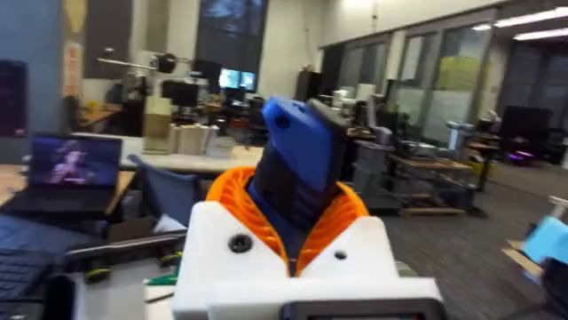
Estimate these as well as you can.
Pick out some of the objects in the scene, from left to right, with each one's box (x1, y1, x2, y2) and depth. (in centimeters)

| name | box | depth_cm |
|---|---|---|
| wooden workbench | [0, 164, 134, 214] | 132.9 |
| black keyboard | [0, 249, 51, 301] | 66.3 |
| computer monitor | [0, 60, 29, 137] | 149.1 |
| black laptop | [13, 134, 122, 220] | 136.8 |
| computer monitor | [28, 134, 122, 187] | 134.4 |
| wooden workbench | [80, 104, 122, 127] | 432.3 |
| blue chair | [128, 155, 201, 227] | 151.7 |
| computer monitor | [162, 80, 199, 107] | 447.2 |
| computer monitor | [193, 60, 222, 94] | 554.8 |
| computer monitor | [224, 86, 247, 103] | 598.8 |
| wooden workbench | [389, 154, 472, 216] | 429.6 |

